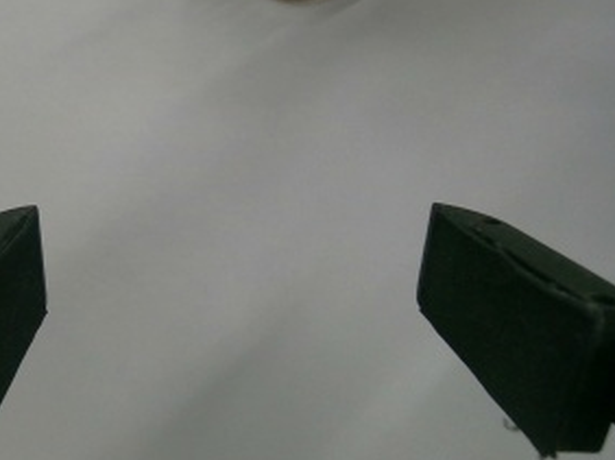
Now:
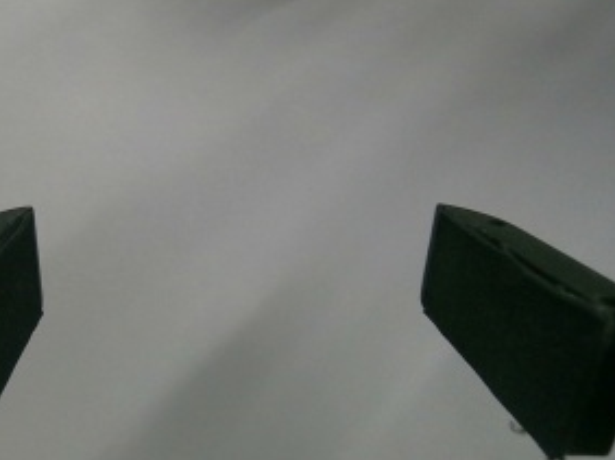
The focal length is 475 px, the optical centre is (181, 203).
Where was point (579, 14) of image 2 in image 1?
[606, 43]
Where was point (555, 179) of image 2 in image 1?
[579, 198]
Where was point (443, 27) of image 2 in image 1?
[473, 49]
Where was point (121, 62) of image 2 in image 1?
[160, 68]
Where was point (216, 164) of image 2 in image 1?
[251, 169]
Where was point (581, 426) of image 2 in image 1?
on the gripper
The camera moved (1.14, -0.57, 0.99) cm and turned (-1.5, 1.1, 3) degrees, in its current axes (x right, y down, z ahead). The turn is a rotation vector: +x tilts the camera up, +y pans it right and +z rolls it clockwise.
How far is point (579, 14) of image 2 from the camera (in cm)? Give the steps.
In image 1: (606, 43)
Lens distortion: small
Corrected for the turn = (606, 43) rotated by (1.5, -1.1, -3) degrees = (585, 10)
Parallax in x = 585 - 579 = 6 px, too small to triangulate
Depth ≈ 21.1 cm
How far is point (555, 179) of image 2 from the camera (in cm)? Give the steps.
In image 1: (579, 198)
Lens distortion: small
Corrected for the turn = (579, 198) rotated by (1.5, -1.1, -3) degrees = (563, 165)
Parallax in y = 165 - 179 = -14 px
Pixels from centre = 165 - 203 = -38 px
Depth = (focal length * move down - pixels from centre * move ahead) / parallax = (475 * (-0.57) - (-38) * 0.99) / (-14) = (-270.75 - (-37.62)) / (-14) = -233.13 / (-14) = 16.7 cm
